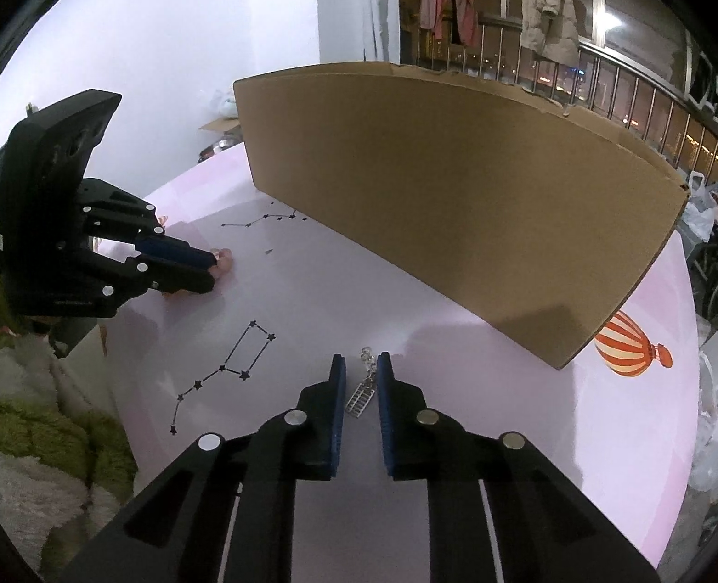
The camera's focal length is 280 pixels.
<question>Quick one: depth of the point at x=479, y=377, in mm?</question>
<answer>approximately 124 millimetres</answer>
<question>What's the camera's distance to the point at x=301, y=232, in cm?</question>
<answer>approximately 20.4 centimetres</answer>
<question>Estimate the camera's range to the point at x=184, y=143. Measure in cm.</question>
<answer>approximately 115.9 centimetres</answer>
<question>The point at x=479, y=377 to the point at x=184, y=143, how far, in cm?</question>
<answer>approximately 167.2 centimetres</answer>
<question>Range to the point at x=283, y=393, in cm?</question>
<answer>approximately 12.3 centimetres</answer>
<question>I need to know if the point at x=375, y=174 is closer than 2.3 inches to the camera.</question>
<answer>nope</answer>
